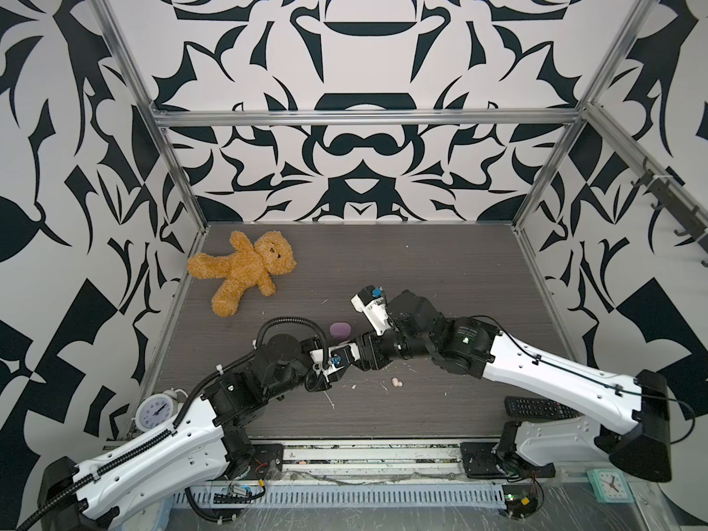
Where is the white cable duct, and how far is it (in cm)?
(336, 494), 71.7 cm
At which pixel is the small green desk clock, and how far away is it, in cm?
(608, 486), 71.1 cm
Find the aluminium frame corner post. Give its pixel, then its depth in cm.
(578, 125), 96.0 cm
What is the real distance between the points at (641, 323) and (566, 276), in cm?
27.2
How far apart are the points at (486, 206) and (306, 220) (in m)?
0.666
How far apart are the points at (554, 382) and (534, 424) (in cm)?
24.9
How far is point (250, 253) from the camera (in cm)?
103.1
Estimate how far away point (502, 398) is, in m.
0.842
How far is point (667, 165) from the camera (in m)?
0.712
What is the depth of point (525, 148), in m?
1.056
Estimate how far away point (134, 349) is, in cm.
90.9
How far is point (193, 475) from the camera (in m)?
0.575
